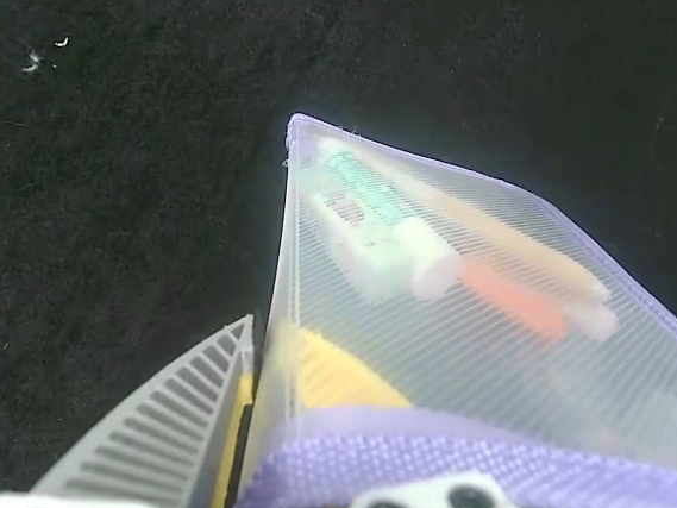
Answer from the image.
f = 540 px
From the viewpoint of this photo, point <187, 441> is 0.090 m away.
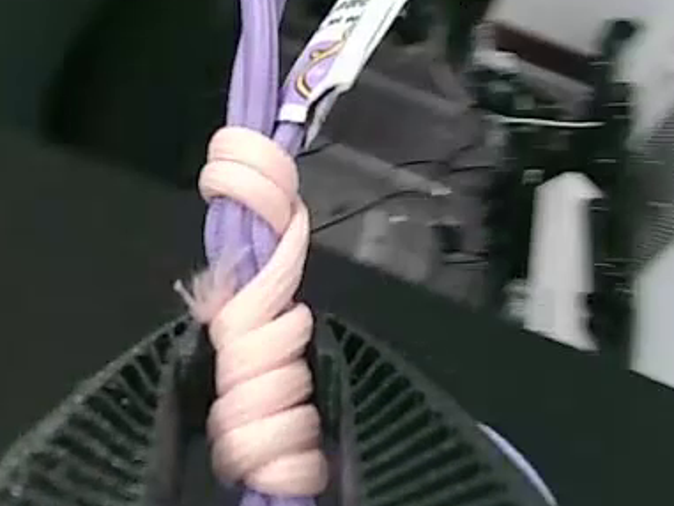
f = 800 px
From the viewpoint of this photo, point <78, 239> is 0.394 m away.
